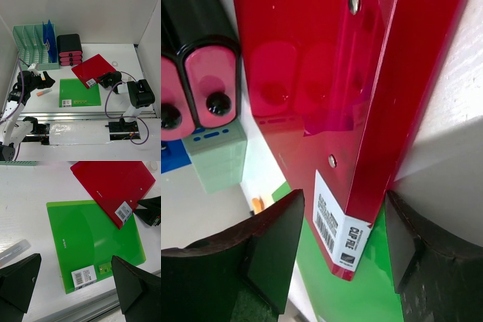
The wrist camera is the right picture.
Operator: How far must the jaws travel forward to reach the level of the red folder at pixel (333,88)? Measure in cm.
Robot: 3.7 centimeters
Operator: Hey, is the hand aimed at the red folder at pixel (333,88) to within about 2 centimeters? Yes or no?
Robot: no
